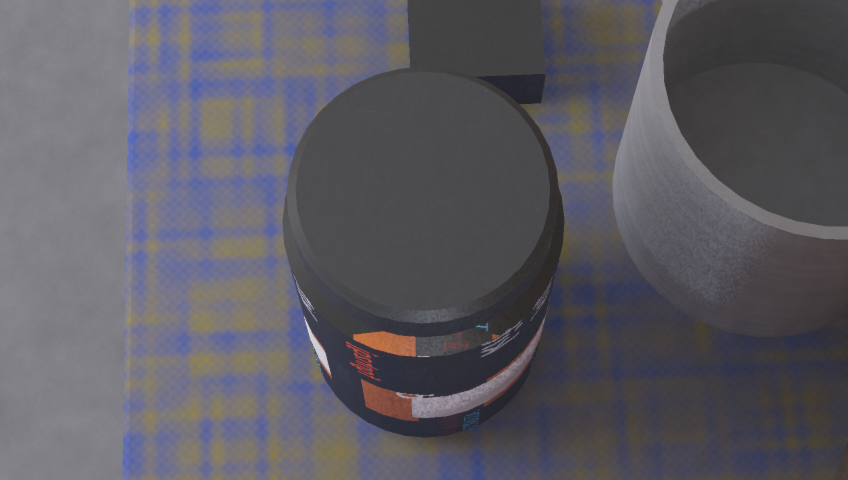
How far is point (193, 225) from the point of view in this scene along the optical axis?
44.9cm

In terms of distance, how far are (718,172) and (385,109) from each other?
14.1 centimetres

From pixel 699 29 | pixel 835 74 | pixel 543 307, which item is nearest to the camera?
pixel 543 307

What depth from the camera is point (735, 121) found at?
453 millimetres

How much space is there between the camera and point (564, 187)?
452 millimetres

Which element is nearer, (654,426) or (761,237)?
(761,237)

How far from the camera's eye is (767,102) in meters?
0.455

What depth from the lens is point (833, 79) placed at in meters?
0.454

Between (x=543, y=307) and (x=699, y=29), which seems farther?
(x=699, y=29)

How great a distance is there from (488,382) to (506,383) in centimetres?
1.7

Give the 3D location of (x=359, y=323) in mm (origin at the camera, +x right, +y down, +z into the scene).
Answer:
(-14, 17, 342)

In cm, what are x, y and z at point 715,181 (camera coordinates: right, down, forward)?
(6.5, -1.3, 36.3)

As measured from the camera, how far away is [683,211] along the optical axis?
38.5cm

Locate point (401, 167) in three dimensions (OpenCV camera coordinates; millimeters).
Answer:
(-5, -15, 335)

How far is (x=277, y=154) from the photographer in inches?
17.92

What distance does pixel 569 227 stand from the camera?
1.470 ft

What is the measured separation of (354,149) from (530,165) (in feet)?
0.119

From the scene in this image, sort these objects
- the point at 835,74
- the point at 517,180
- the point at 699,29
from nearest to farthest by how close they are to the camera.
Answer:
1. the point at 517,180
2. the point at 699,29
3. the point at 835,74

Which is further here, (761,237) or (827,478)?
(827,478)

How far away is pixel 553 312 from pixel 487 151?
4.46 inches

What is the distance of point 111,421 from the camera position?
4.284 ft

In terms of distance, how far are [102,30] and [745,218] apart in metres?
1.121

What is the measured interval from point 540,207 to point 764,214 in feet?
0.194
